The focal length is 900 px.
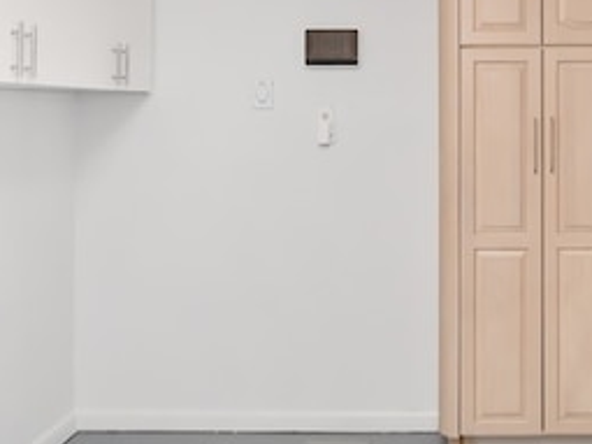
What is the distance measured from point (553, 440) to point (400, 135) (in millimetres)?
1369

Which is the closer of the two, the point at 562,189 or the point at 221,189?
the point at 562,189

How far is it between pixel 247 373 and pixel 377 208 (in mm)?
887

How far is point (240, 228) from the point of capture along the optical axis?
393cm

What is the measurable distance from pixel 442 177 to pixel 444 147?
0.39 ft

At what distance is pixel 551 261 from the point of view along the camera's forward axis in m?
3.35

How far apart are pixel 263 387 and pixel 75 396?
0.79 meters

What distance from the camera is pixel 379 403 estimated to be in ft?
12.8

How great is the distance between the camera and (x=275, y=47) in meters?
3.82

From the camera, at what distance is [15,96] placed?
347 centimetres

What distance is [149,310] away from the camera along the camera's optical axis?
403cm

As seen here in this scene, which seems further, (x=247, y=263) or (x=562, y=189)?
(x=247, y=263)

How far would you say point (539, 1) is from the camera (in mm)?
3252

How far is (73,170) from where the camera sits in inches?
158

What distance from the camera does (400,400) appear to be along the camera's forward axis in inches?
153

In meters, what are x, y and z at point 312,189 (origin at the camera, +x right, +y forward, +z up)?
(0.08, 3.86, 0.14)

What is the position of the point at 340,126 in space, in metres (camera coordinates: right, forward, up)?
(0.19, 3.80, 0.40)

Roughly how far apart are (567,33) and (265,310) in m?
1.71

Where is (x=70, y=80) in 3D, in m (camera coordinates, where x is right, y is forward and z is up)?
(-0.74, 3.14, 0.48)

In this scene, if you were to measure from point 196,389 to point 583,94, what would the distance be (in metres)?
2.04
